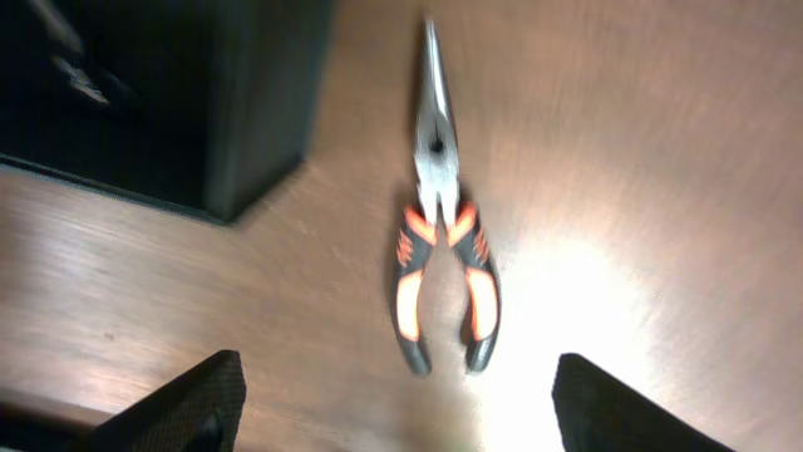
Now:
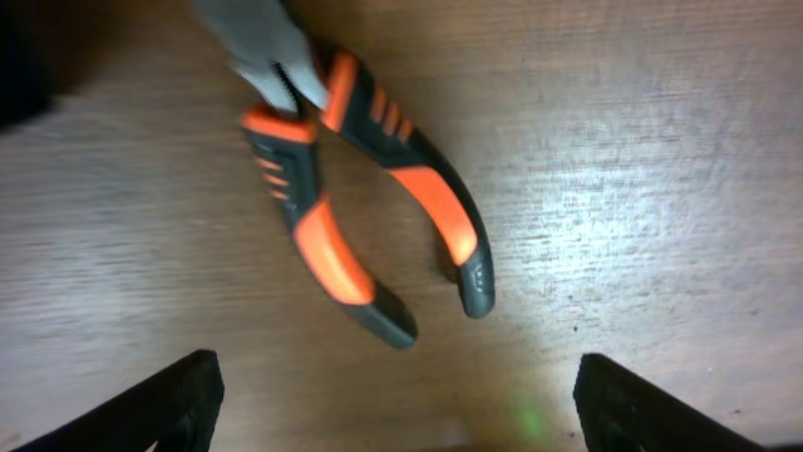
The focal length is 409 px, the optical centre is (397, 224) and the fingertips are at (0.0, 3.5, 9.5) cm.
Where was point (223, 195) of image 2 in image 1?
[361, 245]
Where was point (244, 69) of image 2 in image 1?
[420, 187]
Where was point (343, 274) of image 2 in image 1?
[410, 319]
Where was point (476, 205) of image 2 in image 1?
[502, 309]
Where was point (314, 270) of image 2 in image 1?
[397, 310]
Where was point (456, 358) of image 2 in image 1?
[440, 399]
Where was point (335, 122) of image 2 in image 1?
[452, 241]
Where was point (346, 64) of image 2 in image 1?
[471, 210]
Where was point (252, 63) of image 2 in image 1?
[426, 188]
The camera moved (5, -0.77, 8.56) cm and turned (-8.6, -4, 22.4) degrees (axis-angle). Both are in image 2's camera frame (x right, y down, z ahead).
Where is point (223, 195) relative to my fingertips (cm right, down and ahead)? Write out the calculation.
Same point in image 1: (361, 245)
Lens distortion: small
Corrected for the turn = (361, 245) rotated by (8.6, 4, -22.4) degrees = (388, 192)
Shift in x = 388 - 223 = 165 px
Pixels from centre = 388 - 397 = -9 px
Depth = (focal length * move right - pixels from centre * move ahead) / shift = (409 * 5 - (-9) * 8.56) / 165 = (2045 - (-77.04)) / 165 = 2122.04 / 165 = 12.9 cm
Right of the camera = (x - centre x) * depth / focal length = (223 - 397) * 12.9 / 409 = -5.5 cm
Down from the camera = (y - centre y) * depth / focal length = (195 - 224) * 12.9 / 409 = -0.9 cm
Offset = (right, down, depth) - fingertips = (-5.5, -0.9, 12.9) - (0.0, 3.5, 9.5) = (-5.5, -4.4, 3.4) cm
Between the fingers? no
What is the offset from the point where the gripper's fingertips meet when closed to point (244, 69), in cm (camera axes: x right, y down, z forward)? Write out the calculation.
Same point in image 1: (420, 187)
Lens distortion: small
Corrected for the turn = (420, 187) rotated by (8.6, 4, -22.4) degrees = (421, 113)
Shift in x = 421 - 244 = 177 px
Pixels from centre = 421 - 397 = 24 px
Depth = (focal length * move right - pixels from centre * move ahead) / shift = (409 * 5 - 24 * 8.56) / 177 = (2045 - 205.44) / 177 = 1839.56 / 177 = 10.4 cm
Right of the camera = (x - centre x) * depth / focal length = (244 - 397) * 10.4 / 409 = -3.9 cm
Down from the camera = (y - centre y) * depth / focal length = (69 - 224) * 10.4 / 409 = -3.9 cm
Offset = (right, down, depth) - fingertips = (-3.9, -3.9, 10.4) - (0.0, 3.5, 9.5) = (-3.9, -7.4, 0.9) cm
Between the fingers? no
